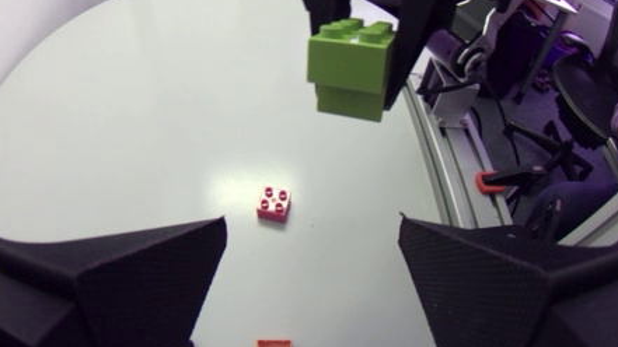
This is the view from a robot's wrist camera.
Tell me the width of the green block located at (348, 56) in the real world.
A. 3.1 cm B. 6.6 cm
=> A.
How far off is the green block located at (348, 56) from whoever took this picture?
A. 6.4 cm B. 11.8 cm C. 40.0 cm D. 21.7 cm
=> B.
